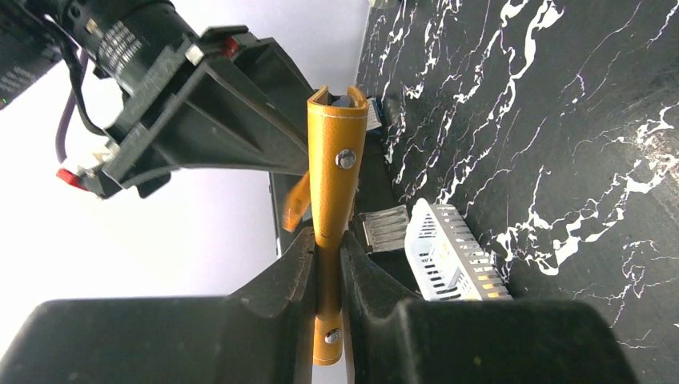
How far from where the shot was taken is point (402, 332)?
0.03 metres

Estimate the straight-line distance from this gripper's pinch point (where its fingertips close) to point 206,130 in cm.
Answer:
9.5

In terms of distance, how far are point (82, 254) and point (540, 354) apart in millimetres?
946

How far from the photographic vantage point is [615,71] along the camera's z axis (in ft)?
0.72

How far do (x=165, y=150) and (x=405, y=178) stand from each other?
42.3 cm

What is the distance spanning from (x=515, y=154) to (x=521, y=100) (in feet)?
0.15

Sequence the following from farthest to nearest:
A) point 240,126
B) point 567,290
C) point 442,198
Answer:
point 442,198, point 567,290, point 240,126

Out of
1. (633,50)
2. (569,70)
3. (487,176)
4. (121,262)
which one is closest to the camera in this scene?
(633,50)

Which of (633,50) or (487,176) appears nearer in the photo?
(633,50)

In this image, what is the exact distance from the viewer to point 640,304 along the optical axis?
217 mm

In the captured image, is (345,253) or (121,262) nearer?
(345,253)

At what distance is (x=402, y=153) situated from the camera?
0.56 metres

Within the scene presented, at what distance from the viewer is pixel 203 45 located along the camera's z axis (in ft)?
0.59

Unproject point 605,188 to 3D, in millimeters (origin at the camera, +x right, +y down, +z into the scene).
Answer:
(185, -5, 232)

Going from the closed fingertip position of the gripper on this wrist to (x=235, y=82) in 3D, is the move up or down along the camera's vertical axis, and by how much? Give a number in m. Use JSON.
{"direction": "up", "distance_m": 0.073}

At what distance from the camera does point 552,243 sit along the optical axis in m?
0.28

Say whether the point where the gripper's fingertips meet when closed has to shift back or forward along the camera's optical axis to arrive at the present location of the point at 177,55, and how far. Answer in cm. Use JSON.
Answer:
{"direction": "forward", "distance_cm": 2.7}

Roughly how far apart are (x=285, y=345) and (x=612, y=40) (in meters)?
0.28

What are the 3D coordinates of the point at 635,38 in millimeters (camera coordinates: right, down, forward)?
(182, -95, 206)

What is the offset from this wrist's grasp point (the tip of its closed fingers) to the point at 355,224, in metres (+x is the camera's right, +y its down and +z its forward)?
(0.036, 0.027, 0.386)

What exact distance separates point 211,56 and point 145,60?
0.138ft

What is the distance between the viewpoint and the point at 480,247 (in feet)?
1.23

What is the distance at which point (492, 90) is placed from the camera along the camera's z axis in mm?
335

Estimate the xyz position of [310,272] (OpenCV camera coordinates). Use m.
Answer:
(-0.006, 0.022, 0.097)

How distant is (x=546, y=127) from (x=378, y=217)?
297 millimetres

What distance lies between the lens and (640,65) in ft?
0.67

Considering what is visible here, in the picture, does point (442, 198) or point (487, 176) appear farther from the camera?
point (442, 198)
